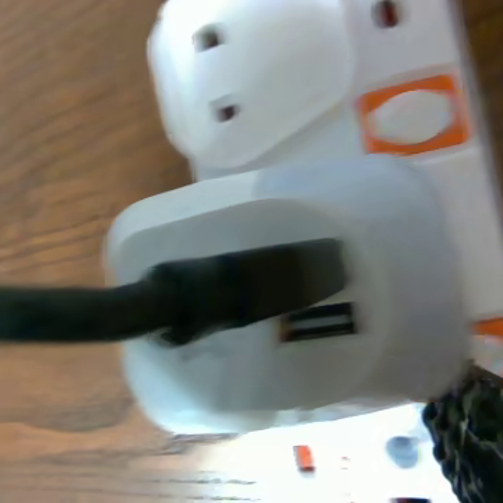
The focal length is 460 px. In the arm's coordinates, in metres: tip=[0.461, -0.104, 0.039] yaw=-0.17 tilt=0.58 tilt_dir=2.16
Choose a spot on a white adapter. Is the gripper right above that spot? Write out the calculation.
White adapter: pixel (236, 375)
Going straight down, the gripper lands at: (189, 415)
Error right in the image: about 0.013 m
Error up in the image: about 0.012 m
Image right, in the arm's axes = (cos(yaw), sin(yaw)) = (cos(-0.17), sin(-0.17)) = (0.986, -0.169)
Image up, in the arm's axes = (-sin(yaw), cos(yaw)) = (0.169, 0.986)
Move = error right * image right + error up * image up = 0.013 * (0.986, -0.169) + 0.012 * (0.169, 0.986) = (0.015, 0.010) m
Target = tip + move = (0.461, -0.104) + (0.015, 0.010) = (0.476, -0.094) m
Length of the move = sqrt(0.015^2 + 0.010^2) = 0.018 m
Lined up (within 0.02 m)? 0.018 < 0.02, so yes
